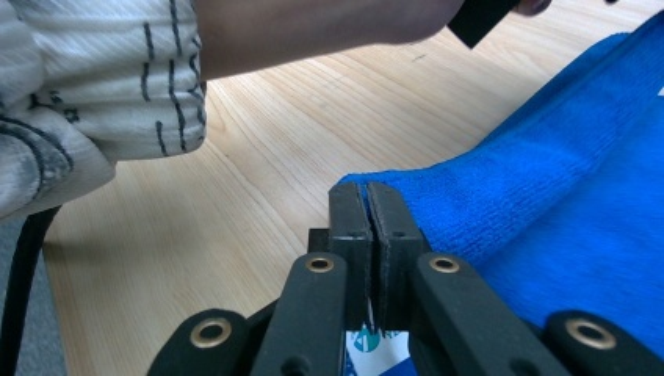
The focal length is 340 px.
Operator: Could you estimate how far the spot at column 433, row 57 is from the camera? (in m) No need to be exact.
Robot: 0.29 metres.
Operator: Quick one: the spot at column 401, row 107 nearer the lens than the spot at column 331, row 22?
Robot: No.
Operator: Camera-wise, the spot at column 173, row 58 or the spot at column 362, row 121, which is closer?
Robot: The spot at column 173, row 58.
Operator: camera to the spot at column 320, row 126 distance pls
(in m) No need to be exact.
Robot: 0.24 metres.
